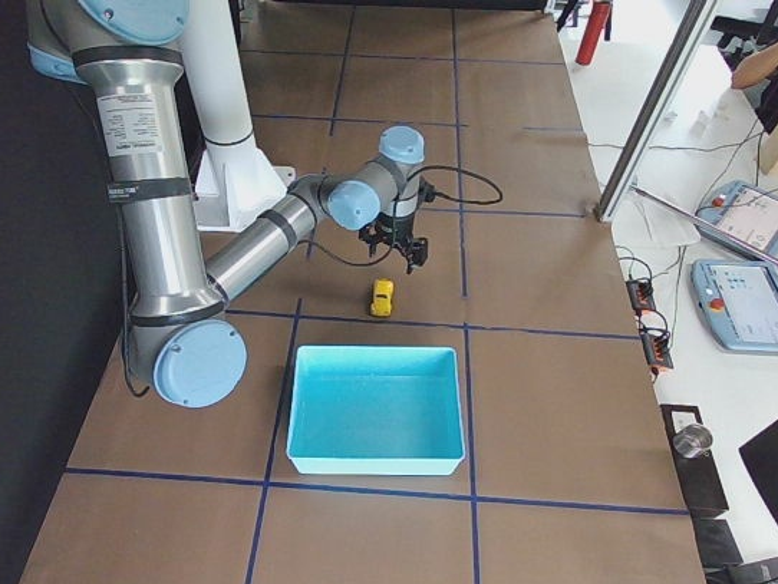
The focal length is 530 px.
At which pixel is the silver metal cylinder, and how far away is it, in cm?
(695, 439), 109.0 cm
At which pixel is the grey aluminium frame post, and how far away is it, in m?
(692, 23), 1.028 m
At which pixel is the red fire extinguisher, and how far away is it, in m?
(597, 22), 1.956 m
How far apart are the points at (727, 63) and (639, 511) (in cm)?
203.5
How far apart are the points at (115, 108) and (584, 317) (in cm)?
106.4
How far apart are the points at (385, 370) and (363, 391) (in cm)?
6.7
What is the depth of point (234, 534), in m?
0.971
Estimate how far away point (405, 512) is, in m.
0.991
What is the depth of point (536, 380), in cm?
115.6
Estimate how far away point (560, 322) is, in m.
1.250
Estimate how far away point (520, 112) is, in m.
1.738
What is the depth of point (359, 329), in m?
1.232
